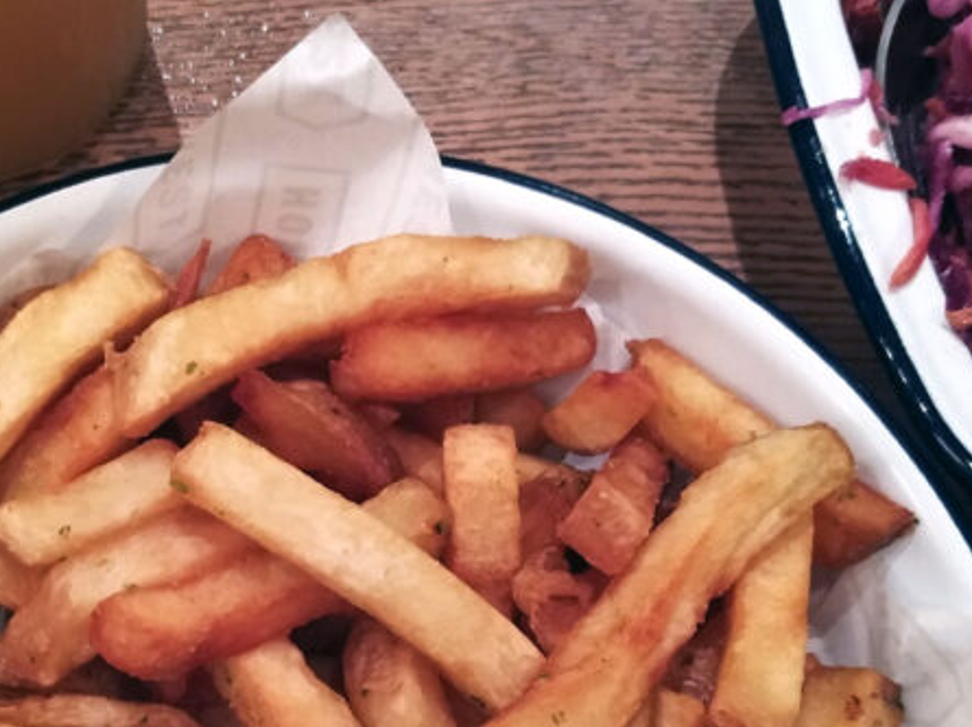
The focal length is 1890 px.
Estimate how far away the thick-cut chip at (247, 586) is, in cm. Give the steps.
Edges: (95, 653), (444, 509)
True span ≈ 6.2 cm
Span in the image = √((444 - 95)² + (653 - 509)²) = 378 px
Distance from the camera = focal length · true span / span in the image = 1890 · 6.2 / 378 = 31.0 cm
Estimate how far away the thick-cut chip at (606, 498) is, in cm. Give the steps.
Edges: (660, 451), (582, 560)
True span ≈ 2.2 cm
Span in the image = √((660 - 582)² + (560 - 451)²) = 134 px
Distance from the camera = focal length · true span / span in the image = 1890 · 2.2 / 134 = 31.0 cm
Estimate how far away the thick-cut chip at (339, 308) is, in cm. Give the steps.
Edges: (113, 392), (580, 248)
True span ≈ 8.2 cm
Span in the image = √((580 - 113)² + (392 - 248)²) = 489 px
Distance from the camera = focal length · true span / span in the image = 1890 · 8.2 / 489 = 31.7 cm
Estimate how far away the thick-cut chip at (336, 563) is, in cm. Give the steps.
Edges: (190, 441), (529, 683)
True span ≈ 6.7 cm
Span in the image = √((529 - 190)² + (683 - 441)²) = 417 px
Distance from the camera = focal length · true span / span in the image = 1890 · 6.7 / 417 = 30.4 cm
